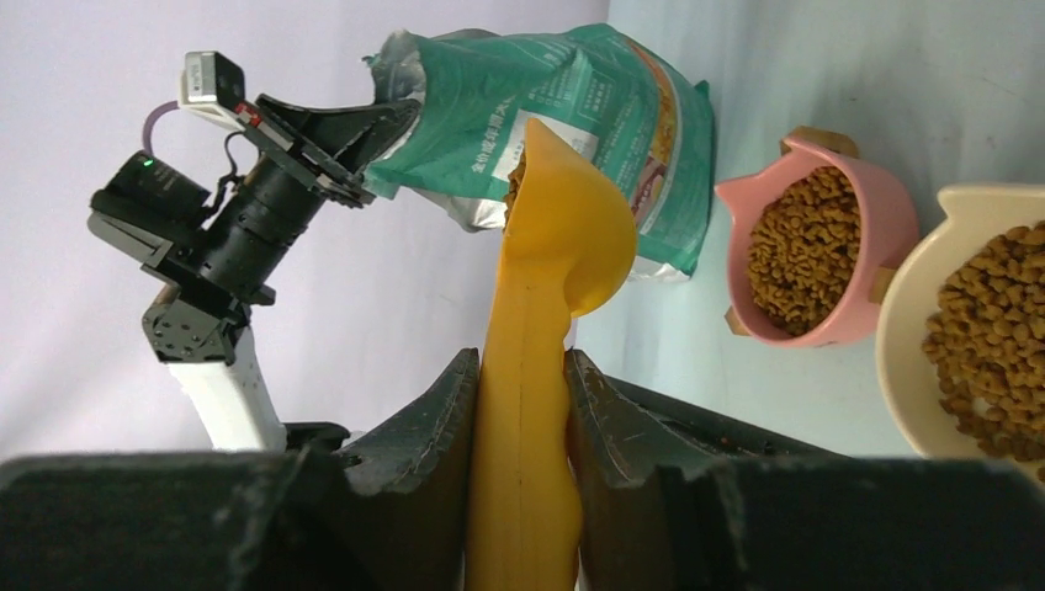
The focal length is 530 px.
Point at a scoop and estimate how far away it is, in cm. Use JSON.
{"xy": [567, 246], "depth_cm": 16.2}
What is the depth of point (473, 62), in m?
0.294
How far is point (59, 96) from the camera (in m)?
0.733
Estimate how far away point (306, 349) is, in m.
0.849
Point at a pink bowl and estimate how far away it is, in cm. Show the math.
Pixel: (752, 191)
Opposite edges: (728, 251), (917, 228)
Size in the image = √((917 − 728)² + (251 − 228)²) = 190 px
Real size ≈ 12.4 cm
Depth = focal length × real size ÷ size in the image = 530 × 12.4 ÷ 190 = 34.6 cm
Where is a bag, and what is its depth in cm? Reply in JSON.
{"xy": [578, 79], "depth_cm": 33.9}
